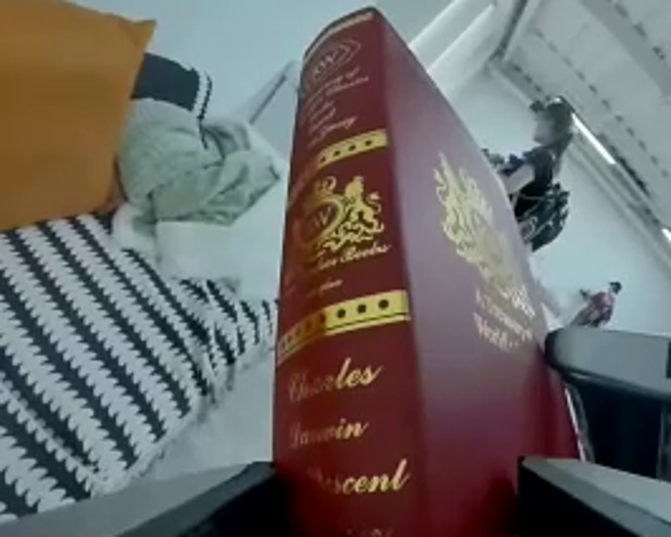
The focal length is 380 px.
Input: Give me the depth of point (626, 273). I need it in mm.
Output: roughly 3658 mm
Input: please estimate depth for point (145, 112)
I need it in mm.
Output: roughly 768 mm
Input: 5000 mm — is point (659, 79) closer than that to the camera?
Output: yep
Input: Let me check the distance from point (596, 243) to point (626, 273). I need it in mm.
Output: roughly 551 mm
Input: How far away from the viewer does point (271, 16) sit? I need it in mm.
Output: roughly 1089 mm
